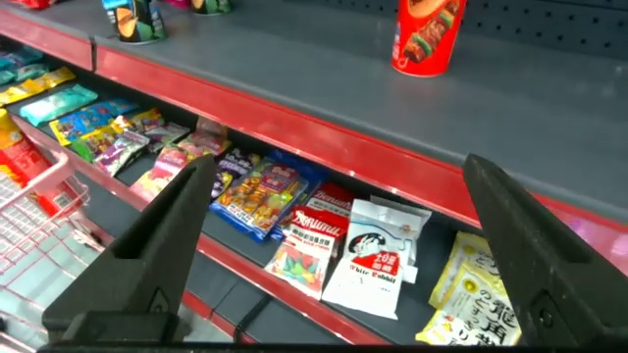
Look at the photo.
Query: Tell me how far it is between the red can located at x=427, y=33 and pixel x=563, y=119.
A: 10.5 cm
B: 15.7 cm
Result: B: 15.7 cm
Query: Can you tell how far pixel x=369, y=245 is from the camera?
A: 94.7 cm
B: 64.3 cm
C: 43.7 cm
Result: B: 64.3 cm
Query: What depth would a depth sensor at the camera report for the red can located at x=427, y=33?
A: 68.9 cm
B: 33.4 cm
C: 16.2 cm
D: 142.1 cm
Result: B: 33.4 cm
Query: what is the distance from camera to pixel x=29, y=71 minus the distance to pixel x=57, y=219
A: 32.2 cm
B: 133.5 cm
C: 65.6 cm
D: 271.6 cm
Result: C: 65.6 cm
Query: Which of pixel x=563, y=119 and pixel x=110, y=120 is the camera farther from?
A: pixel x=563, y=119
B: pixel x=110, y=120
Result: B: pixel x=110, y=120
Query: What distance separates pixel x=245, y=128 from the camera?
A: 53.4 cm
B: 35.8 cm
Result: B: 35.8 cm
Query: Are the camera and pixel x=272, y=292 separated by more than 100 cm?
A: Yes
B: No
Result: B: No
